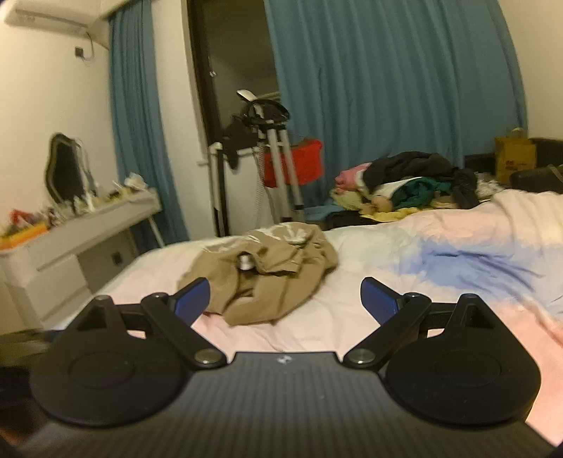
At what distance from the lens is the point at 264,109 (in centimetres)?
105.6

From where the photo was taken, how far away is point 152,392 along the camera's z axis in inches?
1.60

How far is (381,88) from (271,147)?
0.827 metres

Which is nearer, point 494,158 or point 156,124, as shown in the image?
point 494,158

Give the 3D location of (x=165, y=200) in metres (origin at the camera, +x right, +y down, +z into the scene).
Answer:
(-0.864, -0.136, 1.738)

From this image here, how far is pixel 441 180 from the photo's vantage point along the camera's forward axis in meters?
1.045

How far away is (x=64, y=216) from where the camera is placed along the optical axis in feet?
3.527

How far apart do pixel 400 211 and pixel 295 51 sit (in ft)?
3.558

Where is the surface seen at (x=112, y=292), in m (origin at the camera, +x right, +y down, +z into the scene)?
(-0.367, 0.155, 0.449)

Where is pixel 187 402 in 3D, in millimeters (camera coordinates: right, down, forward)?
(-20, 38, 41)

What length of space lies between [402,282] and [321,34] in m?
1.497

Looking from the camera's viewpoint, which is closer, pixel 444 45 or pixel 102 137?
pixel 444 45

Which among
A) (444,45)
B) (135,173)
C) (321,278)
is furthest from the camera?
(135,173)

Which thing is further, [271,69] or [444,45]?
[271,69]

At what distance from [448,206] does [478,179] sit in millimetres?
298

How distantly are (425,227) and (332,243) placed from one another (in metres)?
0.208

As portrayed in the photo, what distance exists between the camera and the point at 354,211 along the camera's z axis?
1247mm

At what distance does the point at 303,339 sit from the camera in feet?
0.958

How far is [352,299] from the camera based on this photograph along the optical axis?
35.0cm

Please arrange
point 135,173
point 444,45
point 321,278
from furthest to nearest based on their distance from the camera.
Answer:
point 135,173 > point 444,45 > point 321,278

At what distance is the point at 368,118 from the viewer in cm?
137.5

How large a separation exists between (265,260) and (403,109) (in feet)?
4.484

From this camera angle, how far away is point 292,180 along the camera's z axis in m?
1.246
